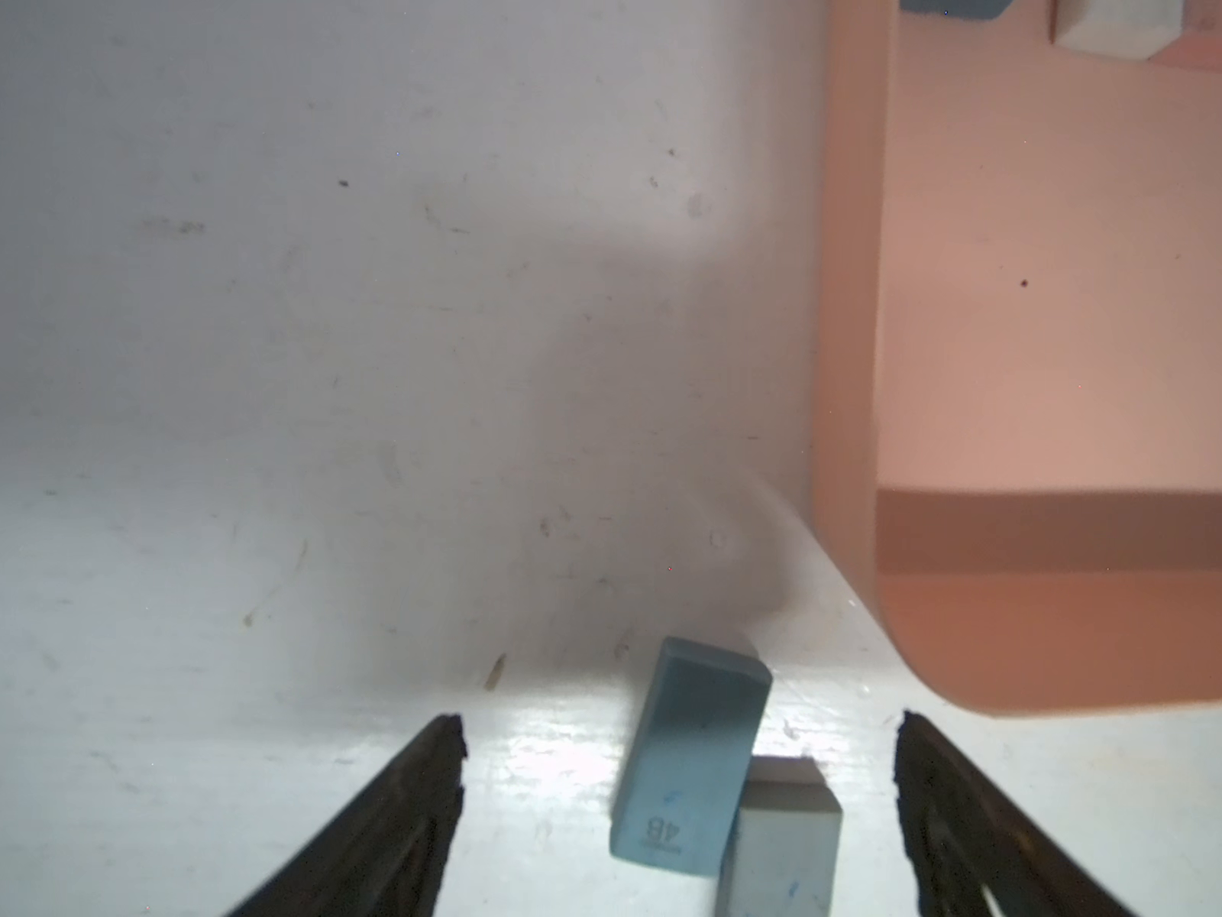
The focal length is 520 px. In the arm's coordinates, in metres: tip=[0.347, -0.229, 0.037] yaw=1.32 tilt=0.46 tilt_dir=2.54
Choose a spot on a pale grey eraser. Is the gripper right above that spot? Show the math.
Pale grey eraser: at (779, 850)
Spot straight below the gripper: (663, 695)
Error right in the picture ≈ 0.027 m
Error up in the picture ≈ -0.035 m
Picture right, in the arm's axes = (cos(yaw), sin(yaw)) = (cos(1.32), sin(1.32)) = (0.248, 0.969)
Picture up, in the arm's axes = (-sin(yaw), cos(yaw)) = (-0.969, 0.248)
Move = error right · picture right + error up · picture up = 0.027 · (0.248, 0.969) + (-0.035) · (-0.969, 0.248) = (0.041, 0.017) m
Target = tip + move = (0.347, -0.229) + (0.041, 0.017) = (0.388, -0.212) m
Length of the move = √(0.041² + 0.017²) = 0.044 m
Lined up (within 0.02 m)? 0.044 ≥ 0.02, so no
